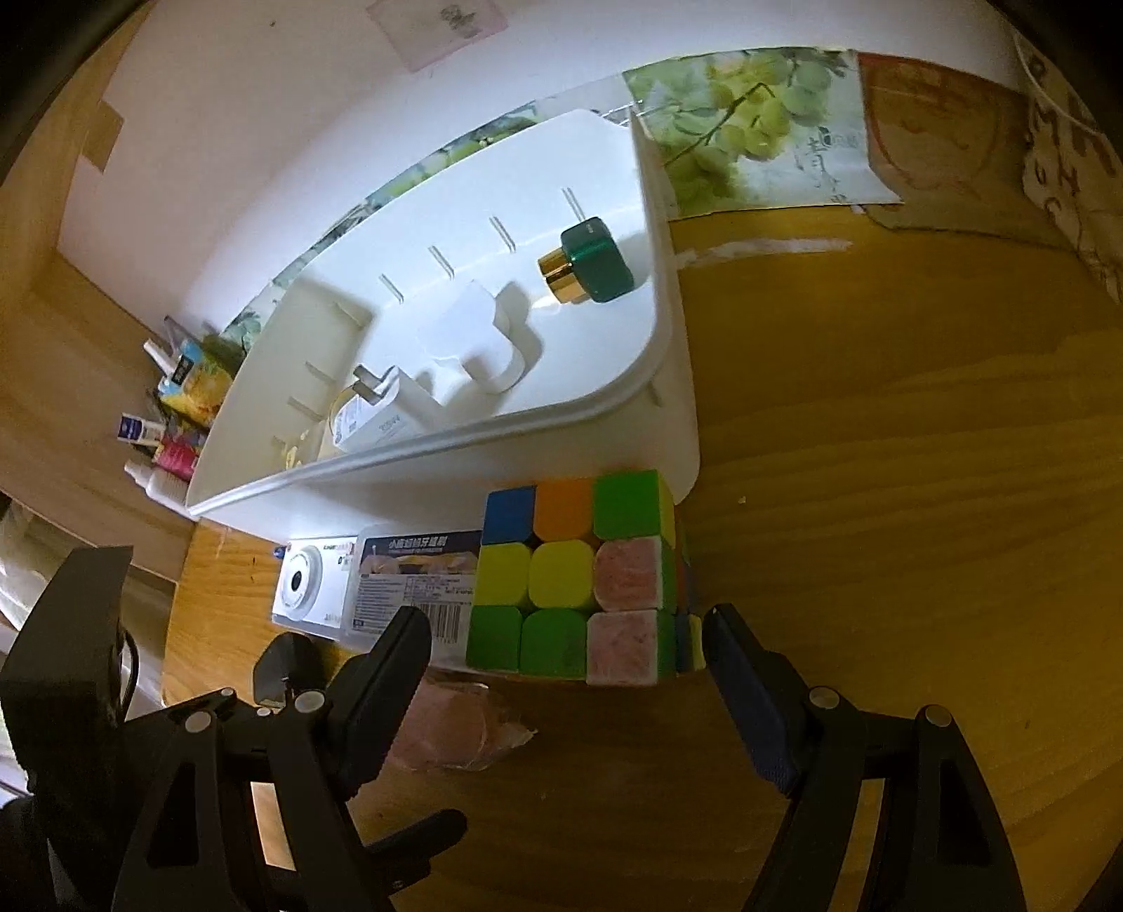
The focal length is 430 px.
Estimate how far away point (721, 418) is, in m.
0.172
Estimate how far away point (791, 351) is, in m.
0.169
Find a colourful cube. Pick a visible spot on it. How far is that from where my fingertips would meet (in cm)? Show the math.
Where the fingertips would meet: at (572, 615), depth ≈ 12.9 cm
Colourful cube: at (552, 650), depth ≈ 10.4 cm
Ahead = object depth − fingertip depth = 10.4 − 12.9 = -2.5 cm
Right of the fingertips ≈ -0.5 cm
Down from the fingertips ≈ 0.2 cm
Distance = √(ahead² + right² + down²) = √((-2.5)² + (-0.5)² + 0.2²) = 2.6 cm
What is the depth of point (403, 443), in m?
0.114
